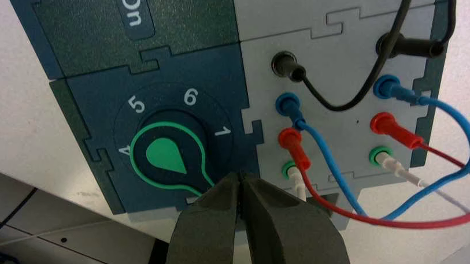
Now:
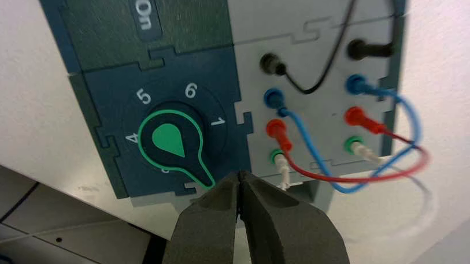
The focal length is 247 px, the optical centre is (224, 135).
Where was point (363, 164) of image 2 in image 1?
[390, 176]
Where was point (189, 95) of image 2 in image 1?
[189, 101]
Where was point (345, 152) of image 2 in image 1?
[369, 163]
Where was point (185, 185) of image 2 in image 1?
[187, 200]
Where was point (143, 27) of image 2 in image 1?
[131, 23]
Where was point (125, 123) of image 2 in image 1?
[117, 134]
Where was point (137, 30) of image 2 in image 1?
[125, 28]
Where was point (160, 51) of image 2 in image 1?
[153, 52]
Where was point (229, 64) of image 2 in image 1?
[235, 66]
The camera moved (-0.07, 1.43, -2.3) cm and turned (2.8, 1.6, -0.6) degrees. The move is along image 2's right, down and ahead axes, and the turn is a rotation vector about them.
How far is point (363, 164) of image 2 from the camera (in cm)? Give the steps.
Same point in image 1: (390, 176)
Lens distortion: small
Corrected for the turn = (390, 176) rotated by (-2.8, -1.6, 0.6) degrees = (381, 189)
Shift in y = 189 - 164 = 25 px
Pixels from centre = 189 - 135 = 54 px
Depth = (focal length * move down - pixels from centre * move ahead) / shift = (247 * 1.43 - 54 * (-2.3)) / 25 = (353.21 - (-124.2)) / 25 = 477.41 / 25 = 19.1 cm
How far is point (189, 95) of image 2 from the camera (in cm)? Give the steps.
Same point in image 1: (189, 101)
Lens distortion: small
Corrected for the turn = (189, 101) rotated by (-2.8, -1.6, 0.6) degrees = (182, 113)
Shift in y = 113 - 95 = 18 px
Pixels from centre = 113 - 135 = -22 px
Depth = (focal length * move down - pixels from centre * move ahead) / shift = (247 * 1.43 - (-22) * (-2.3)) / 18 = (353.21 - 50.6) / 18 = 302.61 / 18 = 16.8 cm
